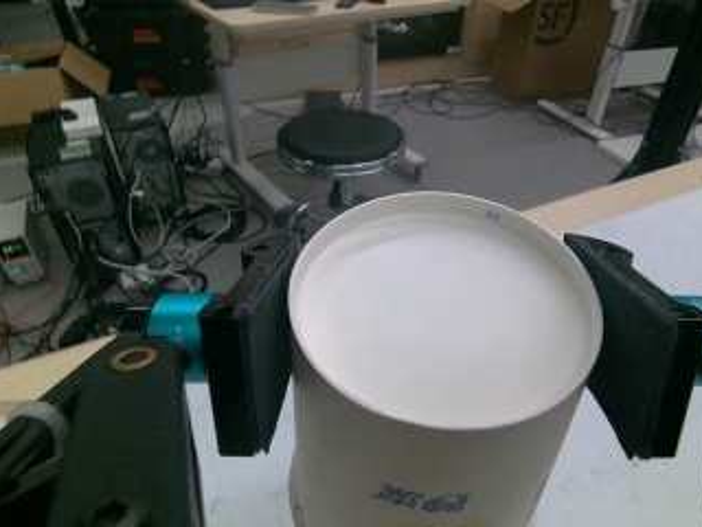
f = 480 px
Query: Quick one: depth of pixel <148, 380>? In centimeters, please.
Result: 6.6 cm.
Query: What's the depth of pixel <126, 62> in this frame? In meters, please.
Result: The camera is 2.398 m from pixel <126, 62>.
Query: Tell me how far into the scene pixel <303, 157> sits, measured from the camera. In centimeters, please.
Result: Around 110.9 cm.
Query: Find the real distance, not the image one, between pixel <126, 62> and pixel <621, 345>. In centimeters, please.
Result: I'd say 276.6 cm.
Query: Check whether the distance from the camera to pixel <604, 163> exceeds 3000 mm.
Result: No.
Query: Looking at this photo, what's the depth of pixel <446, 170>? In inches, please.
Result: It's about 76.3 in away.
